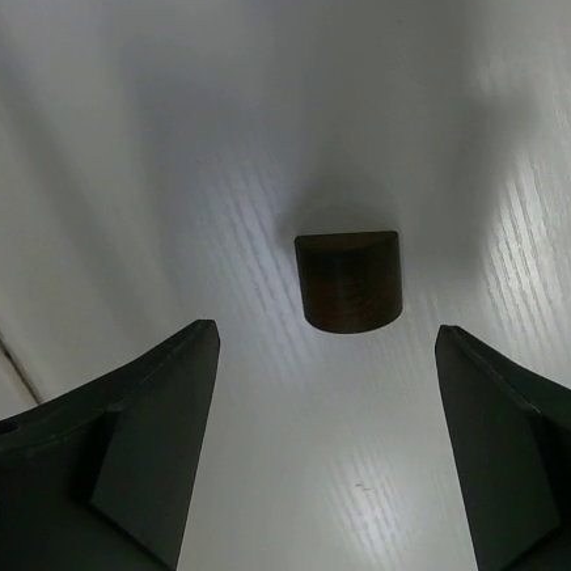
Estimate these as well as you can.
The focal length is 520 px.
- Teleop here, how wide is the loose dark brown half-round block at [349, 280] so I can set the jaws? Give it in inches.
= 1.3
